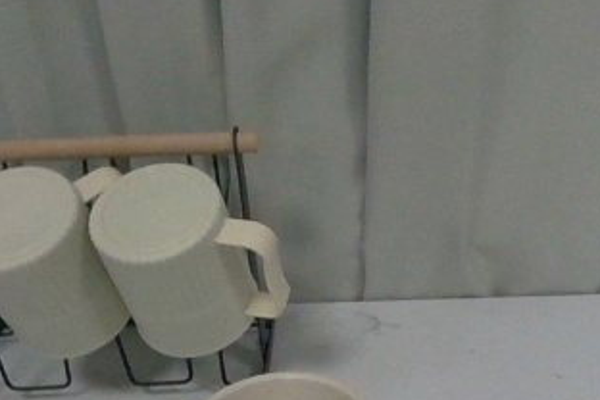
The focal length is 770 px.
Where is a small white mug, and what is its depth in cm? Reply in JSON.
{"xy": [16, 227], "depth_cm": 41.4}
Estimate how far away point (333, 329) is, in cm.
60.6
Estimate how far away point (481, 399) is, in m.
0.53
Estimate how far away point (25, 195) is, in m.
0.42
